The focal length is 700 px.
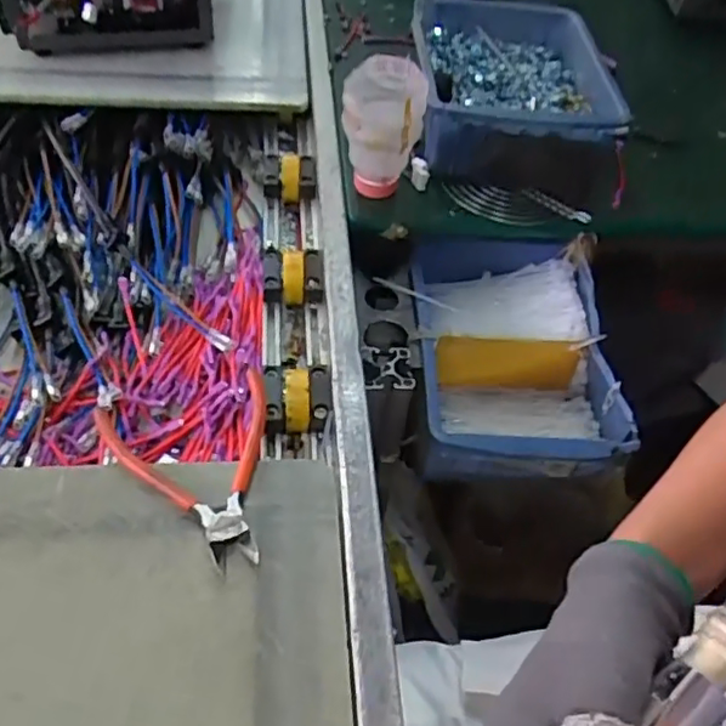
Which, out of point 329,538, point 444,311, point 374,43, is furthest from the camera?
point 374,43

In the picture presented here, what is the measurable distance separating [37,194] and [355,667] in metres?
0.538

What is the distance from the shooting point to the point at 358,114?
560 millimetres

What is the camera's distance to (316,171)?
70.5cm

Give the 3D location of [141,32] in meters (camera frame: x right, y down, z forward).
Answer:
(-0.242, -0.361, 0.767)

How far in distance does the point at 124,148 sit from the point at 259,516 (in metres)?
0.459

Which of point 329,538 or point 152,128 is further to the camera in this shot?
point 152,128

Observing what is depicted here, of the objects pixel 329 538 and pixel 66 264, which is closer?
pixel 329 538

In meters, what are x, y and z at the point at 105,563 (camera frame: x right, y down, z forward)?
(-0.149, 0.116, 0.407)

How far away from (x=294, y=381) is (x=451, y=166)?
27.2cm

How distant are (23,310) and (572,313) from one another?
1.561 ft

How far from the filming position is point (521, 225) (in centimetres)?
64.5

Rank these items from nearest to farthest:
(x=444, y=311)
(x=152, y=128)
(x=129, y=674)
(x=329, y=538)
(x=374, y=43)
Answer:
(x=129, y=674)
(x=329, y=538)
(x=444, y=311)
(x=152, y=128)
(x=374, y=43)

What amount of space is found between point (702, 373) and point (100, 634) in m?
0.772

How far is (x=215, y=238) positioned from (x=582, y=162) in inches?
13.97

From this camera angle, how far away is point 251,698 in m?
0.369

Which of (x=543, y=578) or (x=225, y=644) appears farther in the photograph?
(x=543, y=578)

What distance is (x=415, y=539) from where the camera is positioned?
0.852 meters

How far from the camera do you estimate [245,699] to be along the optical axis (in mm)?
368

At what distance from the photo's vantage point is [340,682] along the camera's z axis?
1.223 feet

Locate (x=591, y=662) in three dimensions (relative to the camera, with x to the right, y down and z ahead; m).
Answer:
(0.096, 0.126, 0.295)

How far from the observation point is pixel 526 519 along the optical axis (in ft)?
3.789

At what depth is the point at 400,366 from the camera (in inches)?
21.30
